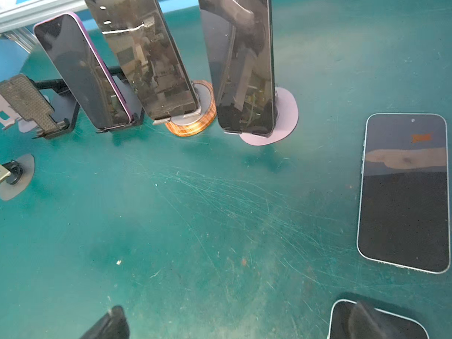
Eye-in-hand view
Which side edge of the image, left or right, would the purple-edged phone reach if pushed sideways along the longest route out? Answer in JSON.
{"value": "right"}

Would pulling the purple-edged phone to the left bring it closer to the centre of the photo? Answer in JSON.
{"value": "no"}

